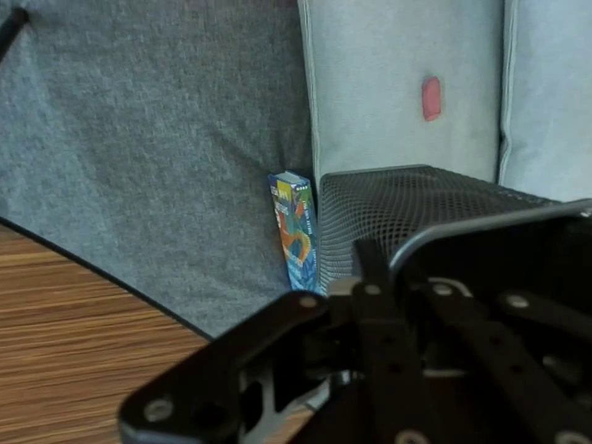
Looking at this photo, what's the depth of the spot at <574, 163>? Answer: 24.8 inches, roughly.
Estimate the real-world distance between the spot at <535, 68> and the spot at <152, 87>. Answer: Around 21.4 inches.
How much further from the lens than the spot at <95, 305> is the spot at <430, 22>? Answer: Around 10.9 inches deeper.
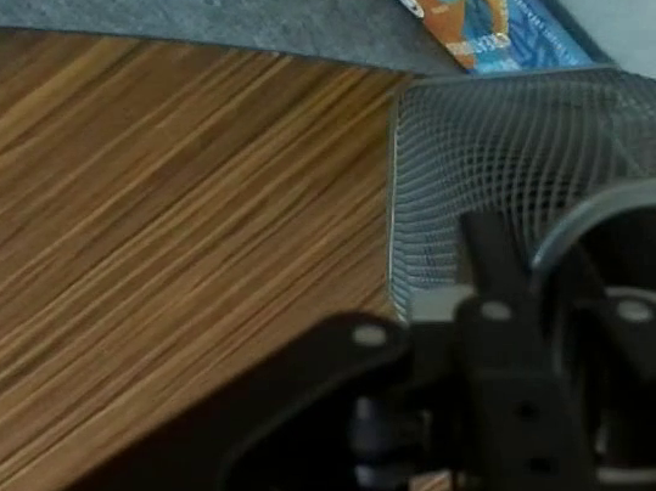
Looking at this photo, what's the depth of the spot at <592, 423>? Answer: 5.1 inches, roughly.
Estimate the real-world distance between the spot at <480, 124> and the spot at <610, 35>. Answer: Around 22.0 inches.
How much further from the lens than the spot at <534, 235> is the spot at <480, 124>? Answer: Around 1.9 inches deeper.
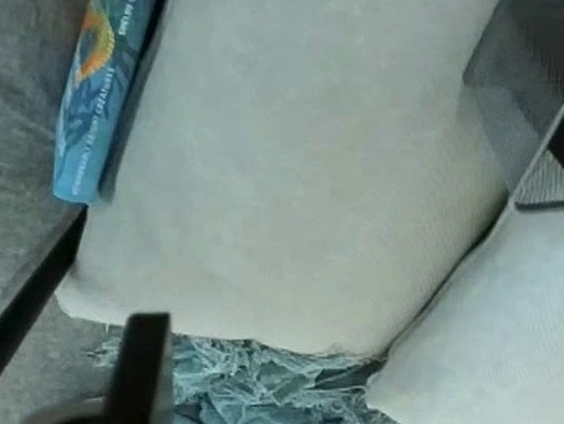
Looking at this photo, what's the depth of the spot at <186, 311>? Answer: 30.7 inches, roughly.
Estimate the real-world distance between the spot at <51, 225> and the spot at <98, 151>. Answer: Around 9.7 inches.
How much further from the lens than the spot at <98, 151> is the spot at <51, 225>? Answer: Around 8.7 inches deeper.
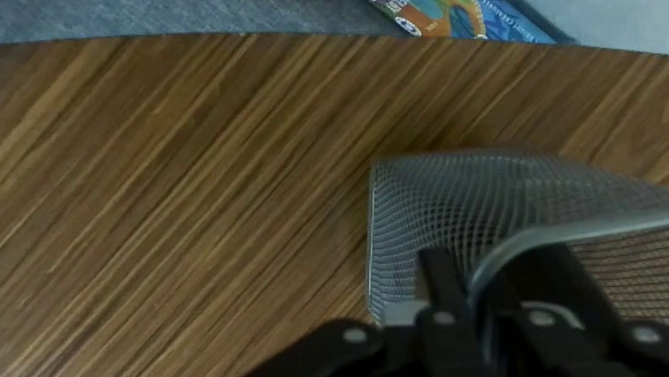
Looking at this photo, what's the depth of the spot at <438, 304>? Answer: 5.3 inches, roughly.
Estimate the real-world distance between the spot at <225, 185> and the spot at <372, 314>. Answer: Around 3.4 inches.
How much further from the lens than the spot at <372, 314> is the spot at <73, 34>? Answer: Around 15.1 inches deeper.
